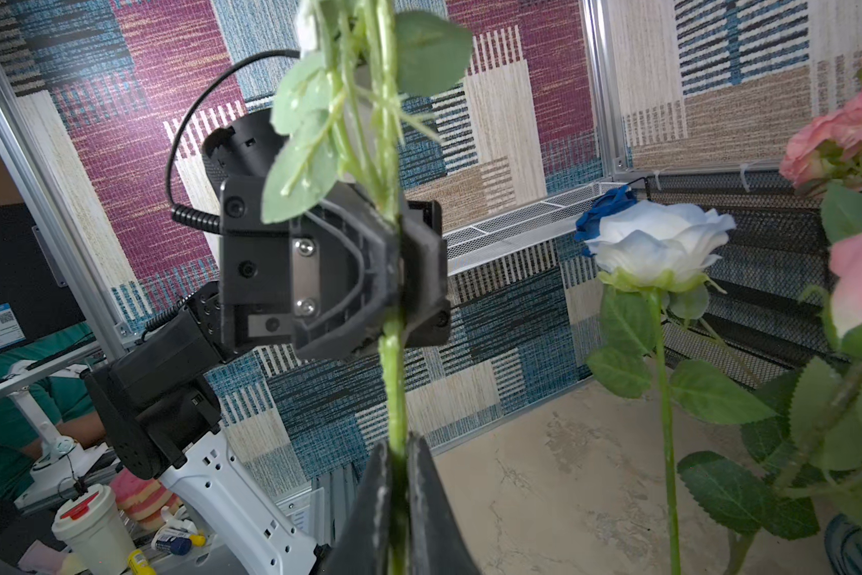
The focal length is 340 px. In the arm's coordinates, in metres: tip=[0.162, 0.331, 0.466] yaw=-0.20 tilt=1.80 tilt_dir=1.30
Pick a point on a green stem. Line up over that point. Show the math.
Green stem: pixel (397, 388)
Spot straight below the gripper: (397, 462)
Gap right in the picture ≈ 0.006 m
Gap up in the picture ≈ -0.001 m
Picture right, in the arm's axes = (cos(yaw), sin(yaw)) = (cos(-0.20), sin(-0.20)) = (0.980, -0.199)
Picture up, in the arm's axes = (-sin(yaw), cos(yaw)) = (0.199, 0.980)
Move = gap right · picture right + gap up · picture up = 0.006 · (0.980, -0.199) + (-0.001) · (0.199, 0.980) = (0.006, -0.002) m
New position = tip + move = (0.162, 0.331) + (0.006, -0.002) = (0.168, 0.329) m
Distance to move = √(0.006² + (-0.002)²) = 0.006 m
Lined up before moving (within 0.02 m)? 0.006 < 0.02, so yes
